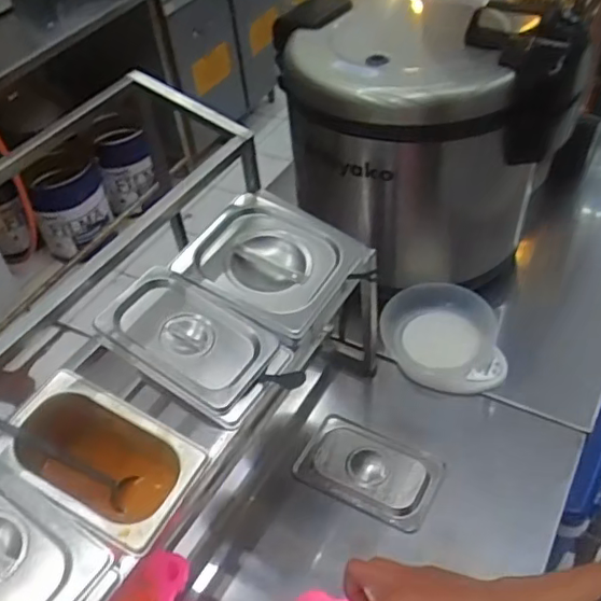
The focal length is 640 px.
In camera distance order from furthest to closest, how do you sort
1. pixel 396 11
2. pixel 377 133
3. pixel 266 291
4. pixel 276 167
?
pixel 276 167 → pixel 396 11 → pixel 377 133 → pixel 266 291

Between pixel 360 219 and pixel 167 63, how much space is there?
1.950 meters

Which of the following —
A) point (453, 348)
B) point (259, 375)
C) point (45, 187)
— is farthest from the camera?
point (45, 187)

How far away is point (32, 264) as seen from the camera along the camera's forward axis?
8.095 ft

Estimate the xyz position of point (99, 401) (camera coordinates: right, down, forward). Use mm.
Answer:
(-193, 97, 618)

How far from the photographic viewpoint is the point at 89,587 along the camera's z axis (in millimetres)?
519

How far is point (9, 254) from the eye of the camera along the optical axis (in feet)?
8.105

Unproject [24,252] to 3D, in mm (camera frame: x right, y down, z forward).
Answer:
(-1067, -185, 2495)

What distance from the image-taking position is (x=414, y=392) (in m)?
0.923

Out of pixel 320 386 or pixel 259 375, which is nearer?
pixel 259 375

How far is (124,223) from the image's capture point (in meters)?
2.625

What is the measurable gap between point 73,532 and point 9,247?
7.358 feet

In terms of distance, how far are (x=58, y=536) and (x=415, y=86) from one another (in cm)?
62.1

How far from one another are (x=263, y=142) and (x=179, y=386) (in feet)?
7.543

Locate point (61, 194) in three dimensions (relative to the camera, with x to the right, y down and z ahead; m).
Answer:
(-0.877, -0.390, 2.375)

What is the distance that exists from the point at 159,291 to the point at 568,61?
0.540 m

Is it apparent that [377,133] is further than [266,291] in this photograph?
Yes

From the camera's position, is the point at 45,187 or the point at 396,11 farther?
the point at 45,187

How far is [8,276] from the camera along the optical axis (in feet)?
7.636

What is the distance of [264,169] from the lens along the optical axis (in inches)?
111.61

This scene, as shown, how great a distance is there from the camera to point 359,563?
0.568 meters

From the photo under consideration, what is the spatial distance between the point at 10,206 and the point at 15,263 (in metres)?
0.213

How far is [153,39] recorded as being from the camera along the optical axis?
235.2 centimetres
